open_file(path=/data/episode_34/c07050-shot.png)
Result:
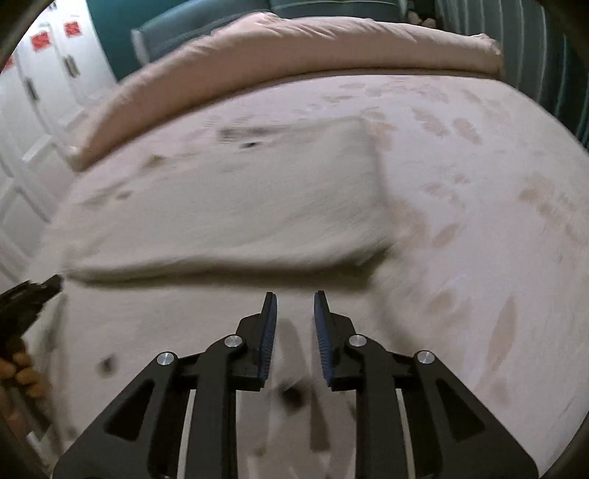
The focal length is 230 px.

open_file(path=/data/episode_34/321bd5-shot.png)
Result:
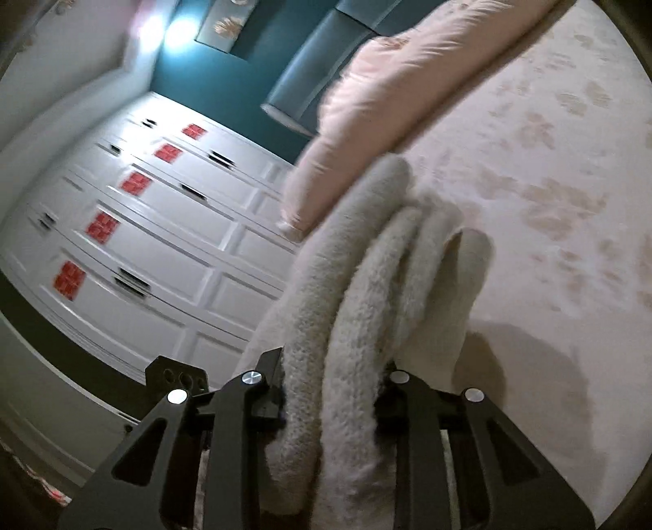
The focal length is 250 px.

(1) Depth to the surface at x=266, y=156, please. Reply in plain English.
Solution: The surface at x=266, y=156 lies at roughly 2145 mm from the camera.
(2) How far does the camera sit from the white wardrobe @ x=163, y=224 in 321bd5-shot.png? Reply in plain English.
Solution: The white wardrobe @ x=163, y=224 in 321bd5-shot.png is at a depth of 1343 mm.
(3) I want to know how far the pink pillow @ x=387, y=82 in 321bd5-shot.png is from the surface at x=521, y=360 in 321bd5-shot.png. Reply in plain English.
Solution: distance from the pink pillow @ x=387, y=82 in 321bd5-shot.png to the surface at x=521, y=360 in 321bd5-shot.png is roughly 727 mm
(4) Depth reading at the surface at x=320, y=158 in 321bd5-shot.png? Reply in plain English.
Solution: The camera depth at the surface at x=320, y=158 in 321bd5-shot.png is 832 mm.
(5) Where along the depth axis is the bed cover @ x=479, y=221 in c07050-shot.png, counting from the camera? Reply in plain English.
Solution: Measured from the camera, the bed cover @ x=479, y=221 in c07050-shot.png is 150 mm away.
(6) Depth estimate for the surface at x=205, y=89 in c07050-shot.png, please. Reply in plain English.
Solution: The estimated depth of the surface at x=205, y=89 in c07050-shot.png from the camera is 484 mm.
